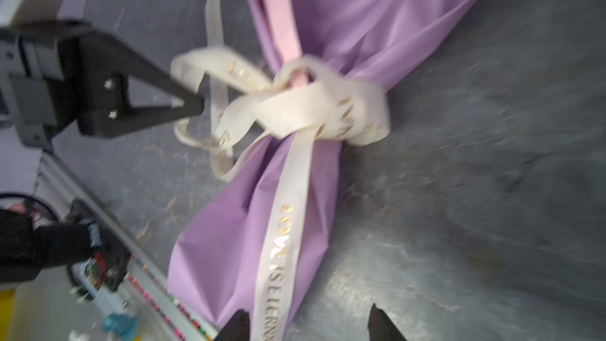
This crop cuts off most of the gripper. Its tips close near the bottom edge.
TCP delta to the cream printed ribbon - right 1.8 centimetres, up 6.9 centimetres and forward 7.5 centimetres
